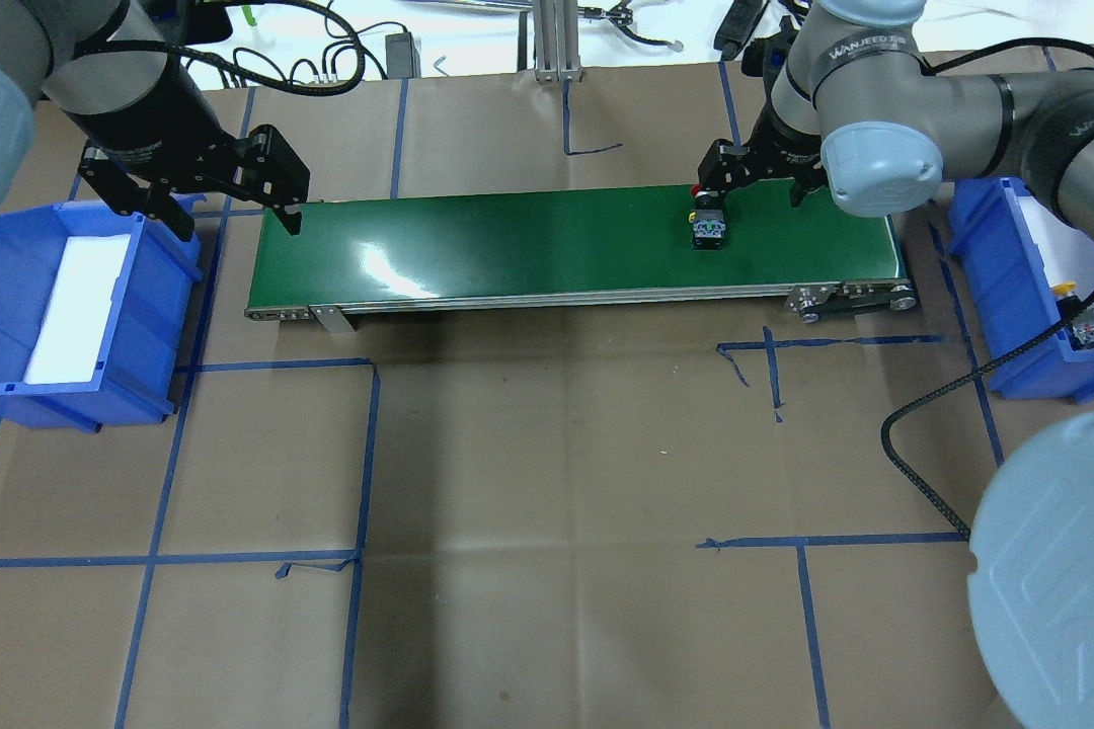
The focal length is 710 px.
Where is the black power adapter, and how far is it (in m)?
(403, 58), 1.210 m
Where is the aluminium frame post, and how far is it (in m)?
(556, 36), 0.995 m
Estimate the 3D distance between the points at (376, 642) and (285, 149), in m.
0.516
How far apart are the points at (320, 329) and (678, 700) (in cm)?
60.8
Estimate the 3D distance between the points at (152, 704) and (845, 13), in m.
0.913
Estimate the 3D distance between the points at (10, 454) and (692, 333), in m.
0.855
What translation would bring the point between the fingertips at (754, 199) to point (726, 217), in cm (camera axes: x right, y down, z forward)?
-2.0, 1.0, 4.6
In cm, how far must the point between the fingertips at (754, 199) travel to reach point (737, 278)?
9.2
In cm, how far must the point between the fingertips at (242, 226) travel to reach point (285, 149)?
10.6
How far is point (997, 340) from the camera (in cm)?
83.5
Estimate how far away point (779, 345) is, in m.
0.874
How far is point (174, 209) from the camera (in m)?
0.567
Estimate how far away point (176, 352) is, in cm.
90.3
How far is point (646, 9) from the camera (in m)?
1.234
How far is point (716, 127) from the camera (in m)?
1.021
